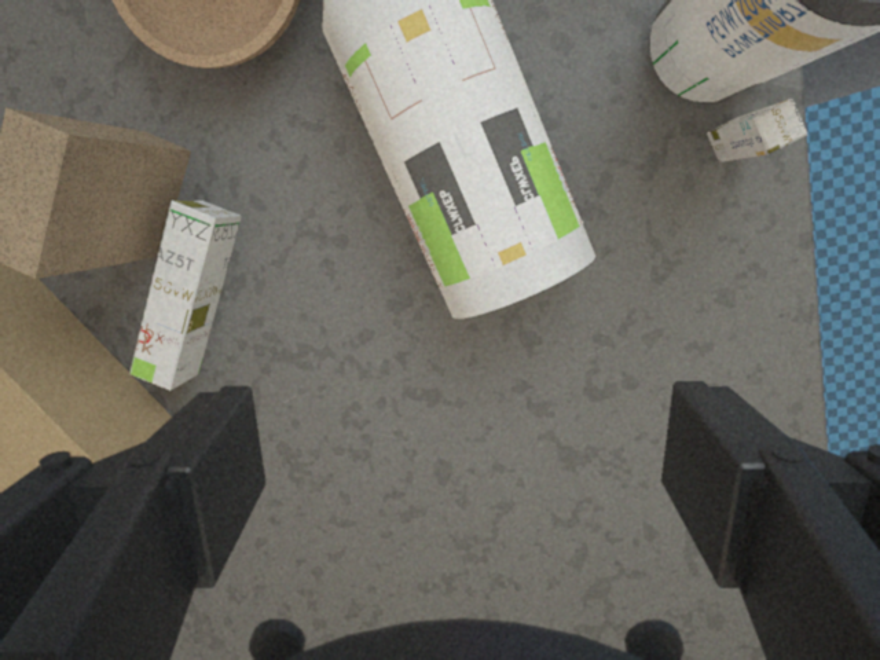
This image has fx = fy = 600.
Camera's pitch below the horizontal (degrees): 76 deg
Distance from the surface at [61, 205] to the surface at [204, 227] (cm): 6.2 cm
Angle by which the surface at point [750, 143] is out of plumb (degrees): 0 deg
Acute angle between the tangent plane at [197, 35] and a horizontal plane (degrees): 49 deg
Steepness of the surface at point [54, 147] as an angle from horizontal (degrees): 1 deg
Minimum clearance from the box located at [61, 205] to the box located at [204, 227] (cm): 1.2 cm
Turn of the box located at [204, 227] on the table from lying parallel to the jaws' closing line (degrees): 69 deg
